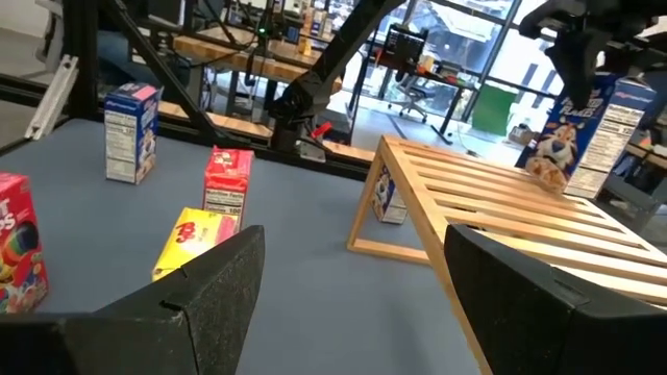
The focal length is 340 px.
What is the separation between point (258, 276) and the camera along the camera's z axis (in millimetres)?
100

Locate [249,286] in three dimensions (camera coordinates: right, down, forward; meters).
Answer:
(-0.022, 0.027, 0.091)

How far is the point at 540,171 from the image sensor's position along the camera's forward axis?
38.4cm

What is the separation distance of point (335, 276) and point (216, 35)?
1555mm

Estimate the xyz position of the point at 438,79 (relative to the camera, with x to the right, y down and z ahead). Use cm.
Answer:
(132.5, -132.1, 420.1)

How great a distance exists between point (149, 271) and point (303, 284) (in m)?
0.165

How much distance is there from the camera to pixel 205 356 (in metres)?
0.068

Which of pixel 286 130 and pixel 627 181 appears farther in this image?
pixel 627 181

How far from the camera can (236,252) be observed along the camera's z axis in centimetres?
8.4

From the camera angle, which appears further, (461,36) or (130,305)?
(461,36)

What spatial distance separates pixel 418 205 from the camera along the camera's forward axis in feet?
0.912

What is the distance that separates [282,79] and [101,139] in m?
1.124

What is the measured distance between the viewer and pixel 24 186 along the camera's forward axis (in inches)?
9.63

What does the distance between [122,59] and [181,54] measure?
38.8 centimetres

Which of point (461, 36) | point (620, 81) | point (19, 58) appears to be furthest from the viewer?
point (461, 36)

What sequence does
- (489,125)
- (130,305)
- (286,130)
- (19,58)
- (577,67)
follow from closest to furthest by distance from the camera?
(130,305) < (577,67) < (286,130) < (19,58) < (489,125)

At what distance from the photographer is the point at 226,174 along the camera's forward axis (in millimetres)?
325

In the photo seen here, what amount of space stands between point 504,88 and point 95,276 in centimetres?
512.3

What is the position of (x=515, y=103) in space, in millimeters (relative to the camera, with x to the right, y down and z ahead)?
(2514, -1128, 4612)

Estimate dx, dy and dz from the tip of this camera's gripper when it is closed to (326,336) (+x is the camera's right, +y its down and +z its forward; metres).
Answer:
(-0.015, 0.134, 0.234)

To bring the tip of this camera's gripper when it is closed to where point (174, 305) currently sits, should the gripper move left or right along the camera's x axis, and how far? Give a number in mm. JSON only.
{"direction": "left", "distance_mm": 39}

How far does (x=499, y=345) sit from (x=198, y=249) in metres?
0.192

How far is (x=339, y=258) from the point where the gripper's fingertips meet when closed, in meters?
0.356

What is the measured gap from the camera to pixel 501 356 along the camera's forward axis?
0.259ft

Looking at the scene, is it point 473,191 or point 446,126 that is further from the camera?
point 446,126

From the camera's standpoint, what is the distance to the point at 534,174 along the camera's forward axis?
39.4 cm

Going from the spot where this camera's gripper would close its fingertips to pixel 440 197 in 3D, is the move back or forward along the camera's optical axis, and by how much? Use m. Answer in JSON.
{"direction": "forward", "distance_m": 0.185}
